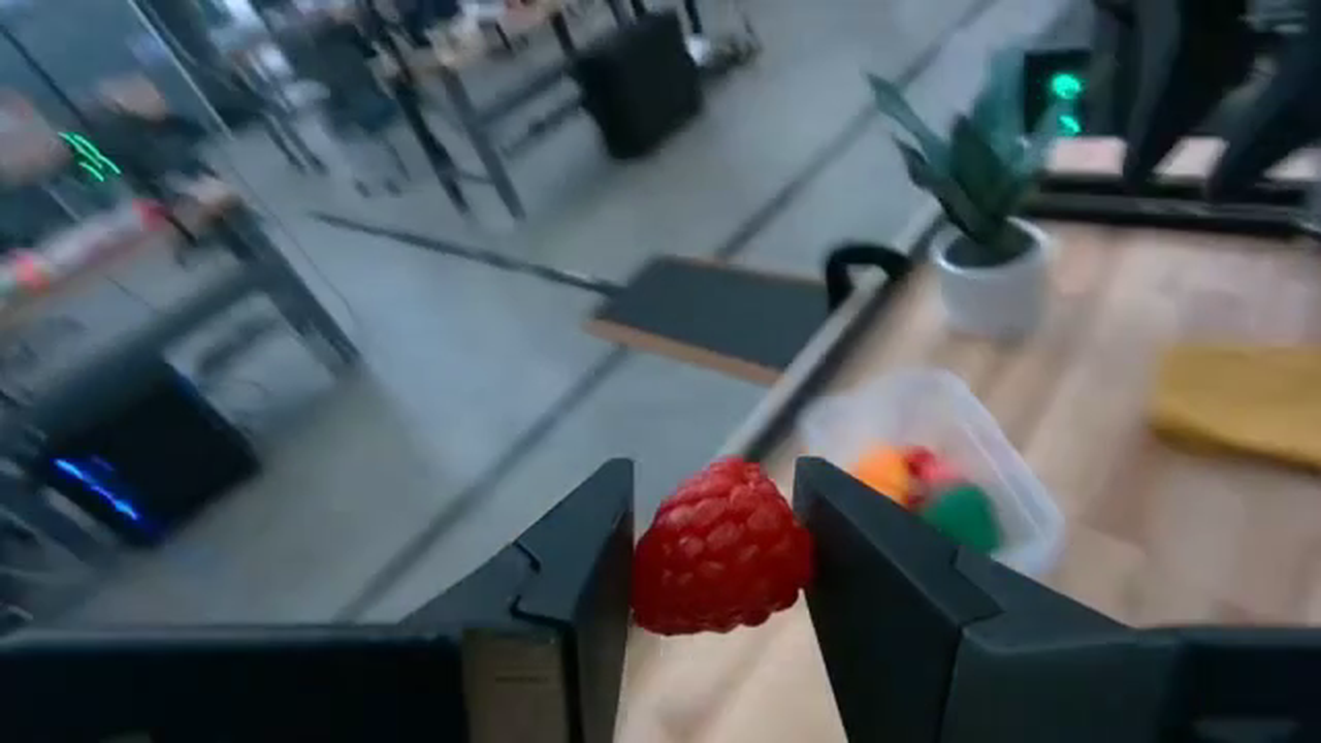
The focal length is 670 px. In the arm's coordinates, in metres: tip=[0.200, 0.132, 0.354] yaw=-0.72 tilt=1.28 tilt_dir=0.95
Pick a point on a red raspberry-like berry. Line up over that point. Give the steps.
Red raspberry-like berry: pixel (719, 547)
Going straight down, the gripper lands at: (726, 494)
Gap right in the picture ≈ 0.000 m
Gap up in the picture ≈ -0.017 m
Picture right, in the arm's axes = (cos(yaw), sin(yaw)) = (cos(-0.72), sin(-0.72)) = (0.752, -0.659)
Picture up, in the arm's axes = (-sin(yaw), cos(yaw)) = (0.659, 0.752)
Move = gap right * picture right + gap up * picture up = 0.000 * (0.752, -0.659) + (-0.017) * (0.659, 0.752) = (-0.011, -0.013) m
Target = tip + move = (0.200, 0.132) + (-0.011, -0.013) = (0.189, 0.119) m
Length of the move = sqrt((-0.011)^2 + (-0.013)^2) = 0.017 m
Lined up before the move (within 0.02 m)? 0.017 < 0.02, so yes
